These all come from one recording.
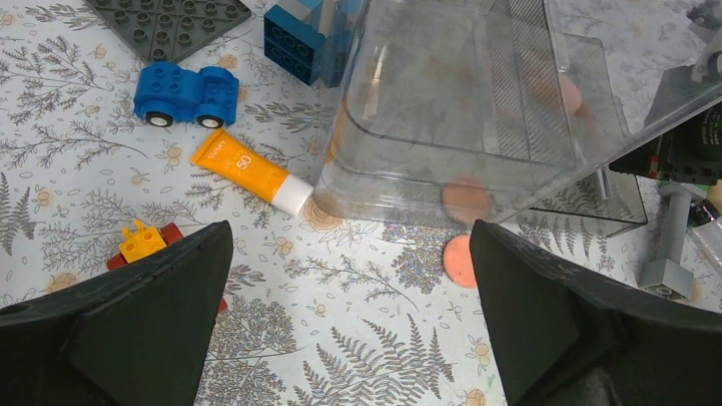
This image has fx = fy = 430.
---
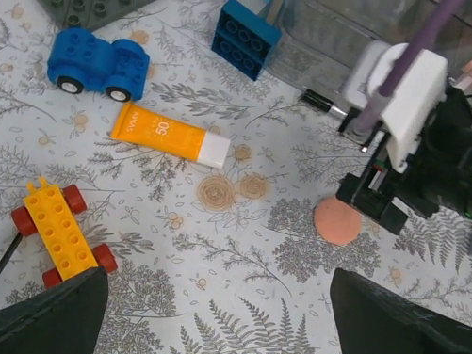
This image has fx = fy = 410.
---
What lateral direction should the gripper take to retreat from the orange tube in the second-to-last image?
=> Right.
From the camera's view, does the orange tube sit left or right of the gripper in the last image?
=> Left.
